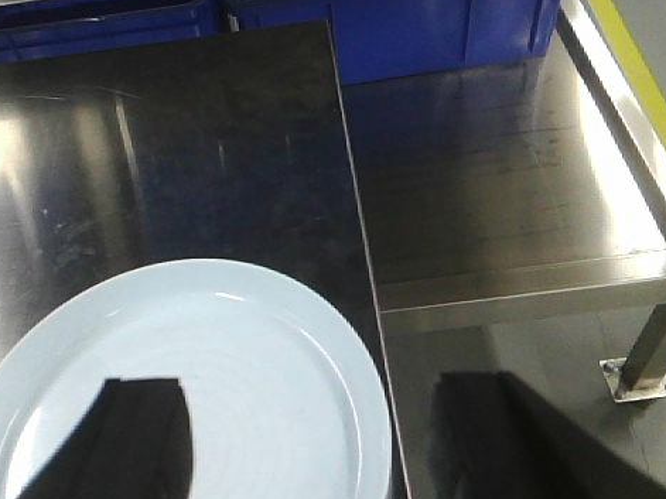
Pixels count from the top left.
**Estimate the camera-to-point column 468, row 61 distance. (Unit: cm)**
110.9

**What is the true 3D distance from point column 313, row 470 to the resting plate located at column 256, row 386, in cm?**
4.7

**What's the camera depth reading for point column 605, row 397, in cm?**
112.4

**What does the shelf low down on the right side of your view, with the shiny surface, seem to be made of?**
It seems to be made of metal, likely stainless steel.

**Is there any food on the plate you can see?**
No, it looks empty.

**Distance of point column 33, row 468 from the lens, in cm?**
30.2

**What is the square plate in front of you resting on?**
The plate is round, not square; it's on a dark surface.

